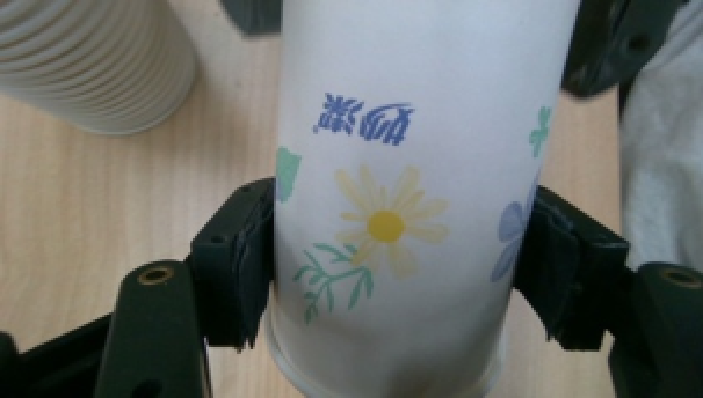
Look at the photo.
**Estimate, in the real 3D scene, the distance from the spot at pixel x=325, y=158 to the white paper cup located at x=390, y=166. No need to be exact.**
12 millimetres.

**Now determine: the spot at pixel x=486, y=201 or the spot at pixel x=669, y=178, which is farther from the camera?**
The spot at pixel x=669, y=178.

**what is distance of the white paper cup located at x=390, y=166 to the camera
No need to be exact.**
62 millimetres.

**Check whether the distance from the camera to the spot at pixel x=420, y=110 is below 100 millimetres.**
Yes.

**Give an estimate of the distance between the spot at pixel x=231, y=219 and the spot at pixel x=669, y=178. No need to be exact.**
229 millimetres.

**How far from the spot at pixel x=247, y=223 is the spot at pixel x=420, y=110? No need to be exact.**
43 millimetres.

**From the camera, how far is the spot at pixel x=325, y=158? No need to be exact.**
65 millimetres.

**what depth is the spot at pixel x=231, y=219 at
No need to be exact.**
77 millimetres.

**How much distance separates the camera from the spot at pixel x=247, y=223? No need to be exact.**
77 millimetres.

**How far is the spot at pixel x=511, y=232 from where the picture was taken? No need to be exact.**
69 millimetres.

